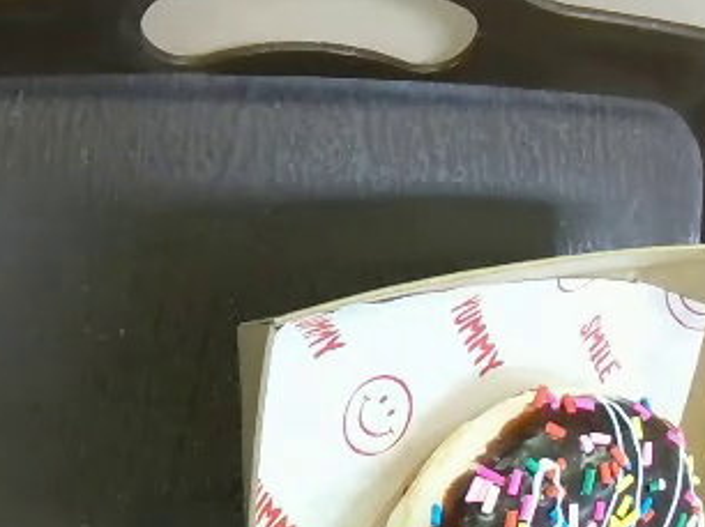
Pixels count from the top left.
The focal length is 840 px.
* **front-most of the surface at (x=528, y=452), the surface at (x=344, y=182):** The surface at (x=528, y=452).
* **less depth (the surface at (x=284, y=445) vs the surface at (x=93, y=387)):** The surface at (x=284, y=445).
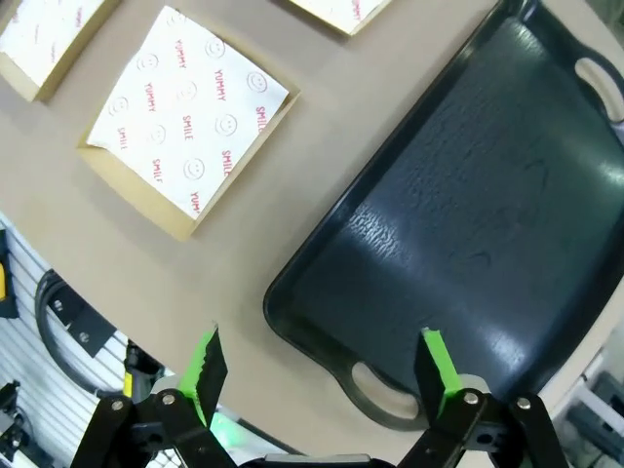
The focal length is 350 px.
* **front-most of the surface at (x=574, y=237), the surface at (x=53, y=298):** The surface at (x=574, y=237).
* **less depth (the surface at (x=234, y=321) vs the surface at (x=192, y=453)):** The surface at (x=192, y=453).
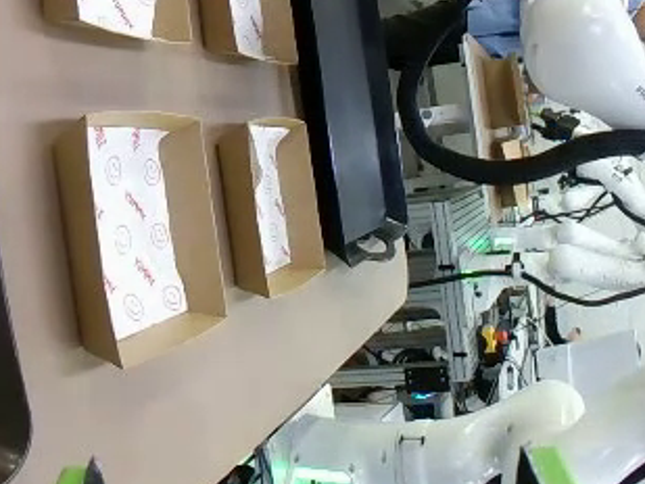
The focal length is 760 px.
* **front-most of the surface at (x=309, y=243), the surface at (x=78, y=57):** The surface at (x=78, y=57).
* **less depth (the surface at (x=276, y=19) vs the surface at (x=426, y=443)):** The surface at (x=276, y=19).
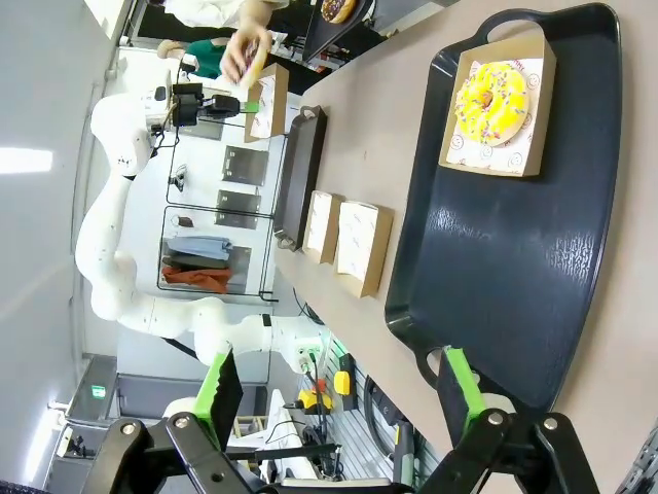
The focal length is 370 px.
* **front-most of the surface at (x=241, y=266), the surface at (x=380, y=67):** The surface at (x=380, y=67).
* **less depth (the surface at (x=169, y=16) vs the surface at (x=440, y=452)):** The surface at (x=440, y=452).
